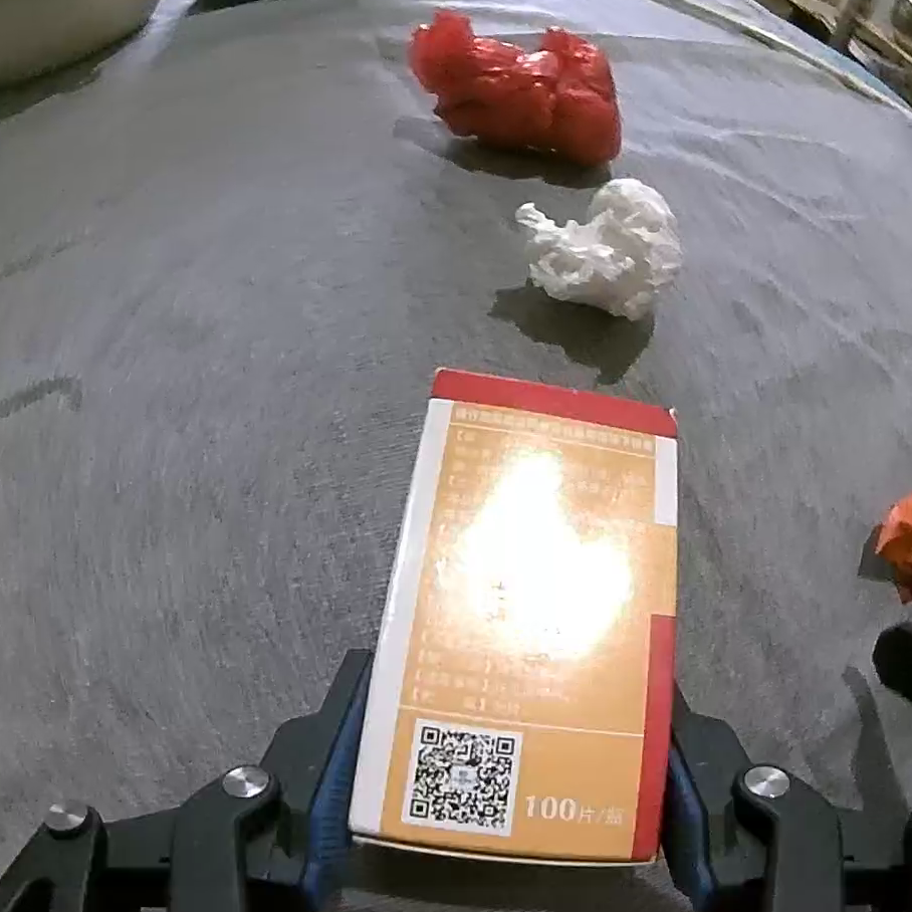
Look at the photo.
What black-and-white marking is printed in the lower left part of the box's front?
There is a square QR code printed there.
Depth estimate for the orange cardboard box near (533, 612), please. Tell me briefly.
9.5 cm.
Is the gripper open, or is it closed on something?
The gripper's jaws are closed around the sides of a box.
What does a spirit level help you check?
Whether a surface is level
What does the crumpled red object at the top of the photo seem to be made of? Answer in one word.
Plastic
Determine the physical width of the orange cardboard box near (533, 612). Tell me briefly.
It measures about 4.6 cm.
